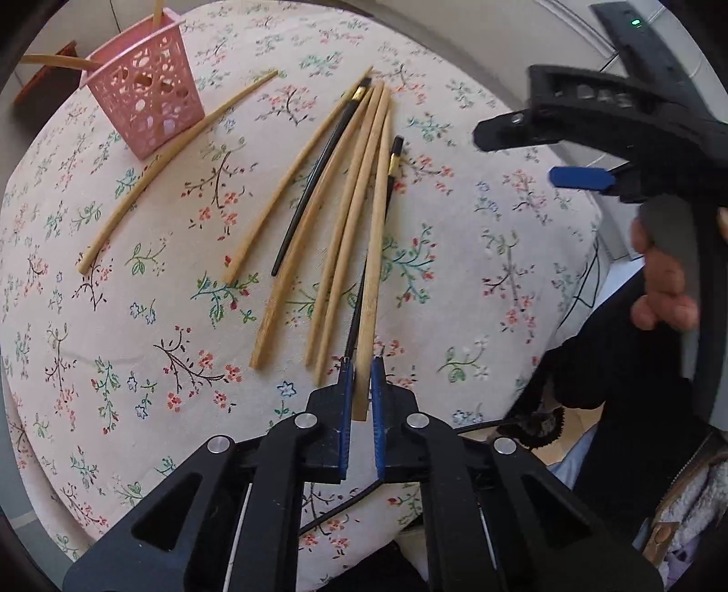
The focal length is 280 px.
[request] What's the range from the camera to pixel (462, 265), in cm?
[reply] Approximately 18.0 cm.
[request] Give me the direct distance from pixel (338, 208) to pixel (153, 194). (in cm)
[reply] I'd say 14.0 cm.
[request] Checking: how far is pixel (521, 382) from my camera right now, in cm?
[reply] About 17.2 cm.
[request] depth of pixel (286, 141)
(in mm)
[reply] 177 mm, roughly.
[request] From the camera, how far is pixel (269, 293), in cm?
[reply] I'd say 15.5 cm.
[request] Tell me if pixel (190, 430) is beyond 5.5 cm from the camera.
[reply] yes
